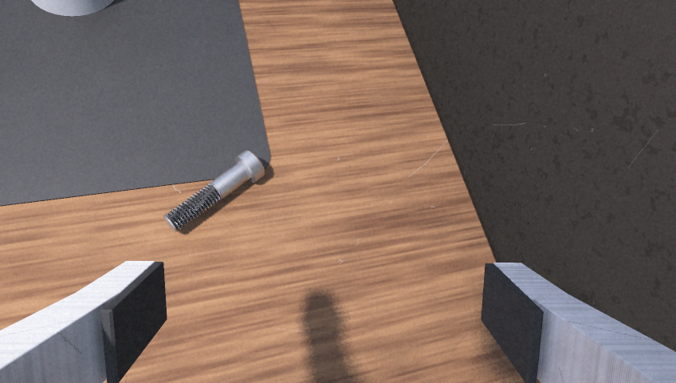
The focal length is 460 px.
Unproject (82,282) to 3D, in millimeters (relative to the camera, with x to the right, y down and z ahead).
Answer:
(-132, 47, 237)

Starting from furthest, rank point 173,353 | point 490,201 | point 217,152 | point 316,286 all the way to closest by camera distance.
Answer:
point 490,201 > point 217,152 > point 316,286 > point 173,353

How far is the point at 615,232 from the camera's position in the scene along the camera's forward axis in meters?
0.308

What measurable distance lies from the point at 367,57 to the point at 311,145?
0.299ft

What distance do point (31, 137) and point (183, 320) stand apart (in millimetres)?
141

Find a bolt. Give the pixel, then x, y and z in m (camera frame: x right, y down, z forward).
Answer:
(216, 190), at (-0.068, -0.001, 0.258)

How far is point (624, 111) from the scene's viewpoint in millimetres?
289

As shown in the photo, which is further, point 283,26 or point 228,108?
point 283,26

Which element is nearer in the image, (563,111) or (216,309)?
(216,309)

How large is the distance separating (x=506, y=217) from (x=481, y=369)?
0.644 ft

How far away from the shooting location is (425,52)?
52.2 cm

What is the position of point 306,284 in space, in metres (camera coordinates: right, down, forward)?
(-0.018, 0.052, 0.258)

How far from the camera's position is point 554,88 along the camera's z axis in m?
0.343

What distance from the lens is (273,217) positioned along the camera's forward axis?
273 mm

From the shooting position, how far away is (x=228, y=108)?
0.982 ft

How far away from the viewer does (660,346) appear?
7.8 cm

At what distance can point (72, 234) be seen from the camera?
247 mm

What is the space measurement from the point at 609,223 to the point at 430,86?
266 millimetres
